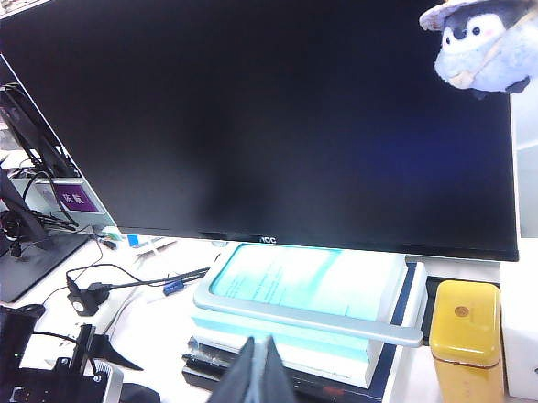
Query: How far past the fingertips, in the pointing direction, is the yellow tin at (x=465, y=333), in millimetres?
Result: 197 mm
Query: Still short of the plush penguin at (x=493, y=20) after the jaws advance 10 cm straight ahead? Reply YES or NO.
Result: YES
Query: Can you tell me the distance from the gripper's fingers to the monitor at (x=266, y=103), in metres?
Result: 0.30 m
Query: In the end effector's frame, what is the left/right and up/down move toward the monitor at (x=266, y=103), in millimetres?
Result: 26 mm left and 53 mm down
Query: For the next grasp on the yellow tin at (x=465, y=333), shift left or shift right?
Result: right
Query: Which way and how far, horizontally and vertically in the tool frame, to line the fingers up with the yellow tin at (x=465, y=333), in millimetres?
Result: 158 mm right and 239 mm down
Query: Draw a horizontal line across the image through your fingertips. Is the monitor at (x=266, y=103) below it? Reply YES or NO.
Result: NO
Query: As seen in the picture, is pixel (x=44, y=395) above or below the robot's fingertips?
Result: below
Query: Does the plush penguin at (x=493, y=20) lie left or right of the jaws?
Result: right
